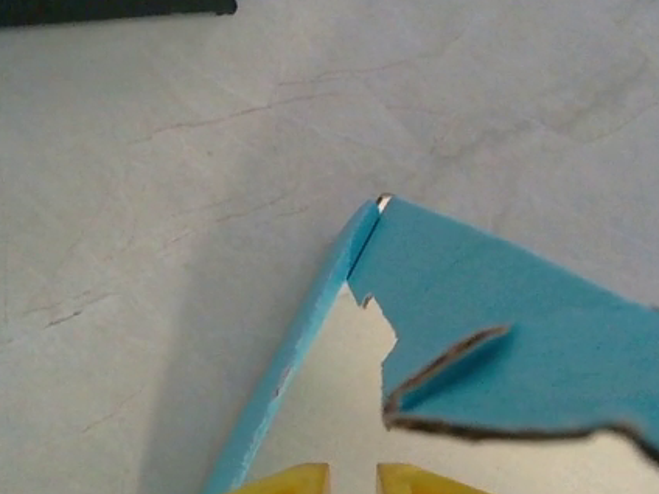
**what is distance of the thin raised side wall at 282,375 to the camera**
Depth: 6.7in.

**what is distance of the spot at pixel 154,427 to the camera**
Depth: 6.0in.

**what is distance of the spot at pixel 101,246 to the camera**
Depth: 6.5in.

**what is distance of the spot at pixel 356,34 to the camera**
Depth: 9.0in.

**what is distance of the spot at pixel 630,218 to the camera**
Depth: 9.9in.

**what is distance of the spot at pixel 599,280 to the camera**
Depth: 9.1in.

